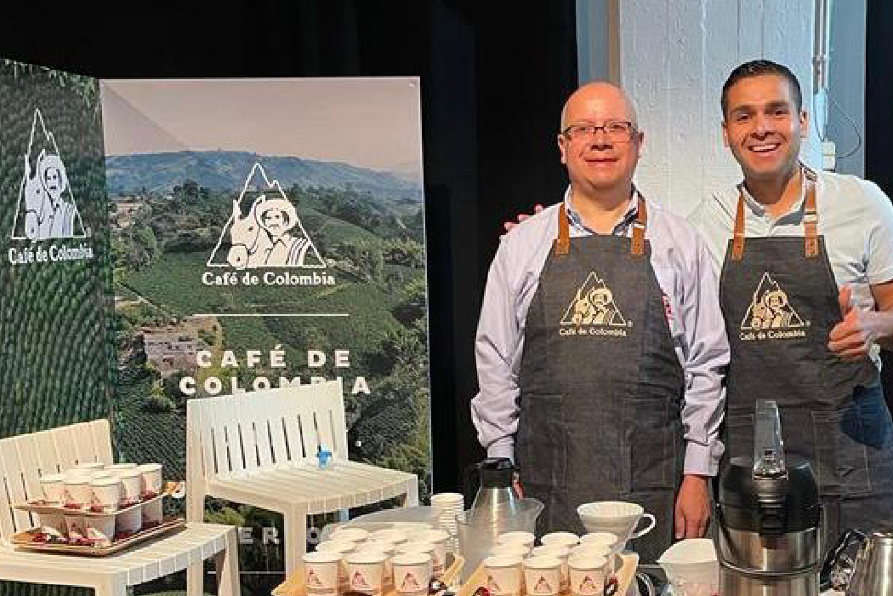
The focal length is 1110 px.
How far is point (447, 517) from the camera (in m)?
1.96
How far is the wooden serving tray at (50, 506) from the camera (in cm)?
254.7
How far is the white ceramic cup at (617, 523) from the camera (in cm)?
180.3
